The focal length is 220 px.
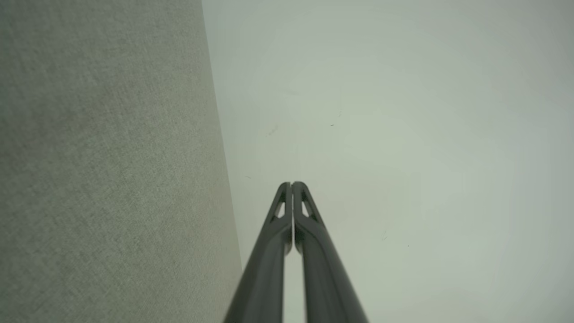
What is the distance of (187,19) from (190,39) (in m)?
0.021

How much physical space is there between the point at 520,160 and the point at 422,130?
0.301 meters

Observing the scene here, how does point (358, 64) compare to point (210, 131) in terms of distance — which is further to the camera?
point (358, 64)

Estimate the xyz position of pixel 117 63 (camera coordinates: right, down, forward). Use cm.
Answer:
(-11.4, -6.3, 14.8)

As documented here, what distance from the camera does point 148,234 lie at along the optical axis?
6.98 inches

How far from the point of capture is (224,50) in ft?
1.689

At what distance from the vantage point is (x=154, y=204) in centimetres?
18.5

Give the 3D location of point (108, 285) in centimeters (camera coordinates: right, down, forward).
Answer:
(-11.5, 8.6, 14.1)

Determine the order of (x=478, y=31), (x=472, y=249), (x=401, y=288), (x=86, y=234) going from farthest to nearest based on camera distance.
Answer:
(x=401, y=288) > (x=472, y=249) > (x=478, y=31) > (x=86, y=234)

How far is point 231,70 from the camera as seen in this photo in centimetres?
53.7

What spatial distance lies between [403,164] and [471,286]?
0.562 metres

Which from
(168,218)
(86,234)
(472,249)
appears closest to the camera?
(86,234)

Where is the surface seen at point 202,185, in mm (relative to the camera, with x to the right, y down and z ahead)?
(-103, 37, 279)

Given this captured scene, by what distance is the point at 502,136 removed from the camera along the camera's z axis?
568 millimetres

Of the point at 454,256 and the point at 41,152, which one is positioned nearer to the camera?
the point at 41,152

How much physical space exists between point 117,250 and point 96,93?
0.105 metres

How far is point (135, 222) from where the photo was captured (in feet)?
0.537

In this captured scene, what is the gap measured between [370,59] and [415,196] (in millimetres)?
431

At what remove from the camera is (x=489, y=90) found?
1.713 feet

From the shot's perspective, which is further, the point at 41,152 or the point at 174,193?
the point at 174,193

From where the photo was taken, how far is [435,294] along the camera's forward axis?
791 millimetres

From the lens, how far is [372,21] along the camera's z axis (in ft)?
1.561

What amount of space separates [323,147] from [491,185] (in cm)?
48.4
